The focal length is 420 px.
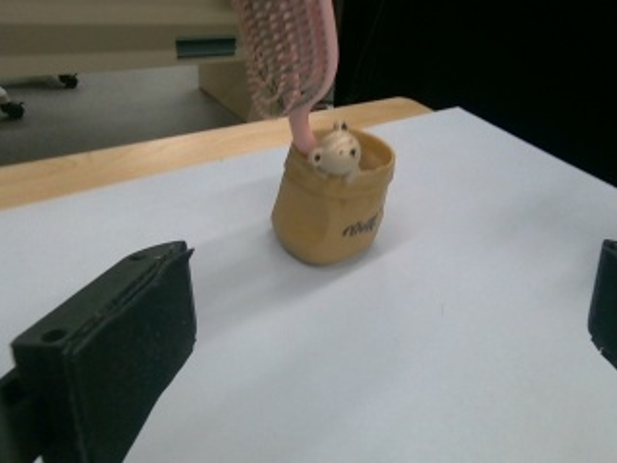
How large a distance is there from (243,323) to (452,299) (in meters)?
0.149

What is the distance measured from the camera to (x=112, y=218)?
0.325 meters

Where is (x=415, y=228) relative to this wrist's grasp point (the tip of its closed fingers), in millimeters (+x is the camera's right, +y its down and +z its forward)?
(75, -10, 252)

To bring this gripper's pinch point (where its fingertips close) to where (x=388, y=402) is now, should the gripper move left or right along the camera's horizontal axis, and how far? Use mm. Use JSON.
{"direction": "right", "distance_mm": 25}

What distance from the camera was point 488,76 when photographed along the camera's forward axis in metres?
1.197

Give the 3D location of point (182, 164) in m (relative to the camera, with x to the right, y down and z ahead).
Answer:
(-0.125, -0.066, 0.431)

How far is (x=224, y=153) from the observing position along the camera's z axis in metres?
0.461

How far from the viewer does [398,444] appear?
8.34 inches

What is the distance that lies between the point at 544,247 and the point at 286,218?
0.242 metres

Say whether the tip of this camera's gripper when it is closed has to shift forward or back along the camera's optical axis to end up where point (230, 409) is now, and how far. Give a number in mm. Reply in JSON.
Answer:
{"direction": "forward", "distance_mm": 106}

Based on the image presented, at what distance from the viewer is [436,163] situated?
46.8 cm

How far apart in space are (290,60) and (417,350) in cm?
18.8

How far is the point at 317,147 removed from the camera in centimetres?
27.4

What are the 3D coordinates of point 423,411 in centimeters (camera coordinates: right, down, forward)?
(6.4, 10.0, 22.7)

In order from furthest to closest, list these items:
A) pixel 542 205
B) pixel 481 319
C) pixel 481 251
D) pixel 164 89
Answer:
pixel 164 89 → pixel 542 205 → pixel 481 251 → pixel 481 319

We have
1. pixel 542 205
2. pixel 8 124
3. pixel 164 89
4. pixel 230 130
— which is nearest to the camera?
pixel 542 205

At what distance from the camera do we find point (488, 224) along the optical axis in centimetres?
38.2

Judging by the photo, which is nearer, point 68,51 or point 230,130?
point 230,130

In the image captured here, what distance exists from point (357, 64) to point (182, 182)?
1260 millimetres

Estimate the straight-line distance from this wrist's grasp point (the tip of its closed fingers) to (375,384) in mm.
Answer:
150

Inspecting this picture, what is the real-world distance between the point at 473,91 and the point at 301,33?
3.978ft

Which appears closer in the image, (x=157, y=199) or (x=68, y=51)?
(x=157, y=199)

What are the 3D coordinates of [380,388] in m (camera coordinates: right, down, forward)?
(0.042, 0.090, 0.236)

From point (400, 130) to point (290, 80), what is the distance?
326mm

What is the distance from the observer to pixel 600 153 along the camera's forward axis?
0.946 m

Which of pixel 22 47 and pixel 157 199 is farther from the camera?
pixel 22 47

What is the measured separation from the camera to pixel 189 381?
0.229 m
